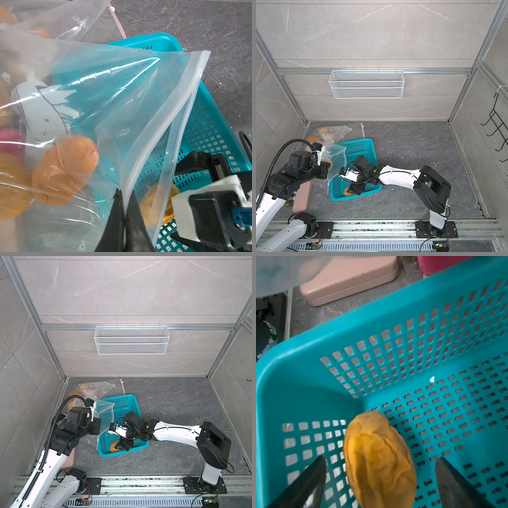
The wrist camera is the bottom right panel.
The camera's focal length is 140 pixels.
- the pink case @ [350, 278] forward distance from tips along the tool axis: 20.2 centimetres
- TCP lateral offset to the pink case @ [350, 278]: Left: 5.3 centimetres
